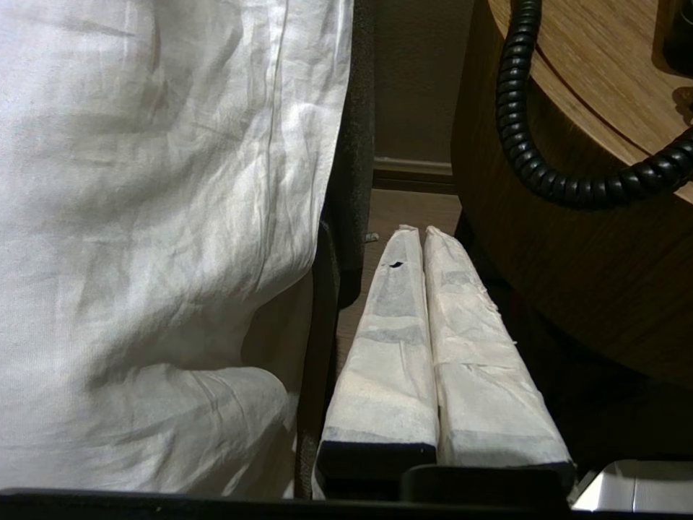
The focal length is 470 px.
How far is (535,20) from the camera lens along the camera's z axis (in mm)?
230

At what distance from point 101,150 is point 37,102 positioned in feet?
0.072

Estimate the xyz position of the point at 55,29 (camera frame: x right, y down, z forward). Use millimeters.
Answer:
(-96, -77, 164)

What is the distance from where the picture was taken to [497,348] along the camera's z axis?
0.291 feet

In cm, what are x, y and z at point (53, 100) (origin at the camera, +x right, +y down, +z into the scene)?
(-9.5, -5.2, 16.1)

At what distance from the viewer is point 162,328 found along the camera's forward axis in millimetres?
181

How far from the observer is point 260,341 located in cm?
28.6

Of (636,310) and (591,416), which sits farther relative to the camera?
(591,416)

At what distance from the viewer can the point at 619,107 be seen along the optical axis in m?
0.225

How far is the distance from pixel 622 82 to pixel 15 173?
0.865 ft

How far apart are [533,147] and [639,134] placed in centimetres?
5.1

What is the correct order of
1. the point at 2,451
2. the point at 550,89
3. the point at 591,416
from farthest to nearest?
the point at 591,416 → the point at 550,89 → the point at 2,451

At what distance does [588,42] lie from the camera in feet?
0.793

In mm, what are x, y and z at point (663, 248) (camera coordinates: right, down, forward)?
(154, -6, 219)

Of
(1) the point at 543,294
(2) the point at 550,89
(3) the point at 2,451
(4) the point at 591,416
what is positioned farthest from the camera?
(4) the point at 591,416

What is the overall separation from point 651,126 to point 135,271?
23.8 centimetres

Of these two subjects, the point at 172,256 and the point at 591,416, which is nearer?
the point at 172,256

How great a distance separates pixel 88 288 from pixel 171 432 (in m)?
0.063

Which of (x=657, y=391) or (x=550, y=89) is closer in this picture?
(x=550, y=89)

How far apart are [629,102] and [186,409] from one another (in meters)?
0.249

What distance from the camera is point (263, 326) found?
289 mm

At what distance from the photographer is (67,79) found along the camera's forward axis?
164 mm

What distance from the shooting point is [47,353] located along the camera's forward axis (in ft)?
0.499
